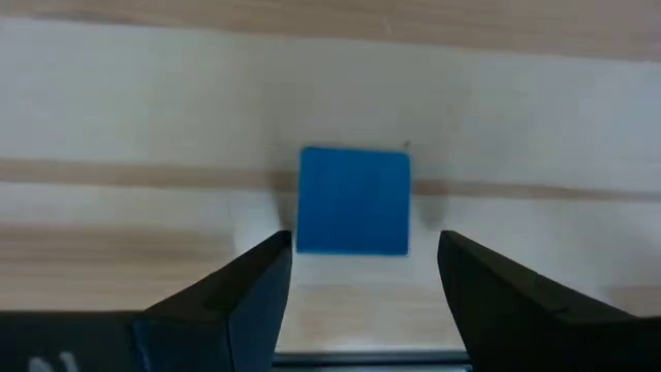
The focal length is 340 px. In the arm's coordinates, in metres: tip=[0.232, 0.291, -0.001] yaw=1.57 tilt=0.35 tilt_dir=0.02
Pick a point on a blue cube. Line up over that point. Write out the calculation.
Blue cube: at (353, 202)
Spot straight below the gripper: (365, 238)
Error right in the picture ≈ -0.005 m
Error up in the picture ≈ 0.025 m
Picture right, in the arm's axes = (cos(yaw), sin(yaw)) = (cos(1.57), sin(1.57)) = (0.001, 1.000)
Picture up, in the arm's axes = (-sin(yaw), cos(yaw)) = (-1.000, 0.001)
Move = error right × picture right + error up × picture up = -0.005 × (0.001, 1.000) + 0.025 × (-1.000, 0.001) = (-0.025, -0.005) m
Target = tip + move = (0.232, 0.291) + (-0.025, -0.005) = (0.207, 0.286) m
Distance to move = √((-0.025)² + (-0.005)²) = 0.025 m
Lined up to begin with (within 0.02 m)? 0.025 ≥ 0.02, so no
